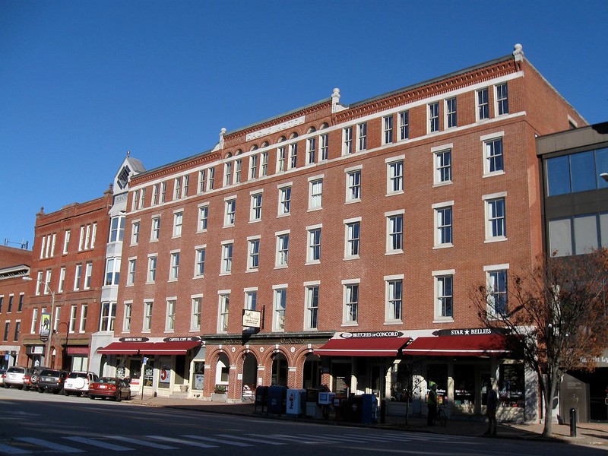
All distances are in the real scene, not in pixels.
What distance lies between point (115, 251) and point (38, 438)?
1568 inches

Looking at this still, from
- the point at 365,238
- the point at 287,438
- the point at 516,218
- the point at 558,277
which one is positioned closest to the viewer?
the point at 287,438

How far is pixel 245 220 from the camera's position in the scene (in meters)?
43.5

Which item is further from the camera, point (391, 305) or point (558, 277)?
point (391, 305)

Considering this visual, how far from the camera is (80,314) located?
5450 cm

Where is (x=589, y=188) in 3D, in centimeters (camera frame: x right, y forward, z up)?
(1337, 2994, 187)

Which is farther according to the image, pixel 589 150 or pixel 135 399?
pixel 135 399

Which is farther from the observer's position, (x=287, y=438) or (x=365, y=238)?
(x=365, y=238)

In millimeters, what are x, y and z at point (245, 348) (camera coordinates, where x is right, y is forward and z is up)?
(-3740, 40594, -7650)

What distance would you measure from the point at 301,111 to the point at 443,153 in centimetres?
1149

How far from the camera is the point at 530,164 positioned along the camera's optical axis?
102 feet

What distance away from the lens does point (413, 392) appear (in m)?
32.1

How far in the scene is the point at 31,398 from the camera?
107 feet

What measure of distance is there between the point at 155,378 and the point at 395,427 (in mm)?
24575

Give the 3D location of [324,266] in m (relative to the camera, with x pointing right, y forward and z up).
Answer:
(1.19, 37.72, -2.26)

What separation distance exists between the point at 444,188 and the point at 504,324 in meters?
8.23

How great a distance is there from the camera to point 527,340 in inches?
965

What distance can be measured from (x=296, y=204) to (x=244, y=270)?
5866 mm

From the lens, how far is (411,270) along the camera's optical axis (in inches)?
1319

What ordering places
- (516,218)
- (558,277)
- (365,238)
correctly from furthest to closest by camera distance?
(365,238), (516,218), (558,277)

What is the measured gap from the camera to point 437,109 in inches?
1374

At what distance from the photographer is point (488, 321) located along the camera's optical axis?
26984mm

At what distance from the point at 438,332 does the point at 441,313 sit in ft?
3.49
